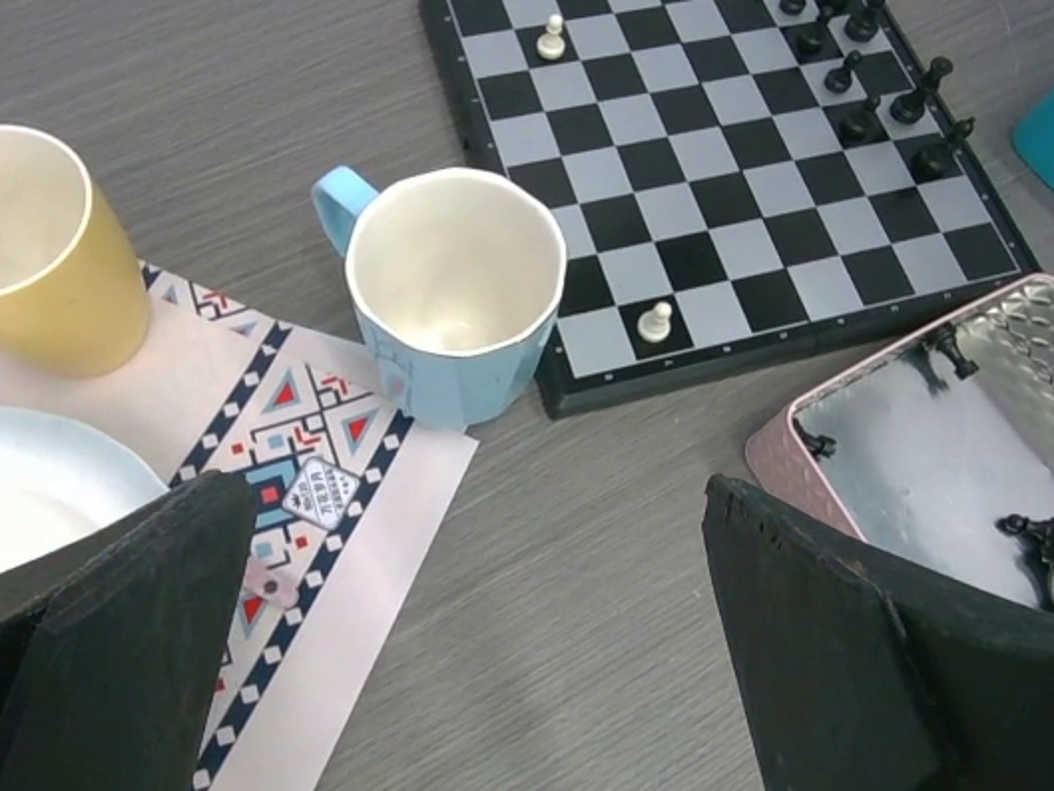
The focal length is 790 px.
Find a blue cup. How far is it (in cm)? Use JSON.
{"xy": [453, 293], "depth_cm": 37.7}
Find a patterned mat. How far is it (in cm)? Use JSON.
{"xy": [335, 493], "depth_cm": 36.9}
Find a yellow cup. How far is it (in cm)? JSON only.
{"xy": [2, 244], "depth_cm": 35.1}
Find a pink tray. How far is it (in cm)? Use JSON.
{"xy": [813, 493], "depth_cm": 34.3}
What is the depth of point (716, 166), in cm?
43.2
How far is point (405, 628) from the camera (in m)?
0.35
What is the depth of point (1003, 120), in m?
0.48
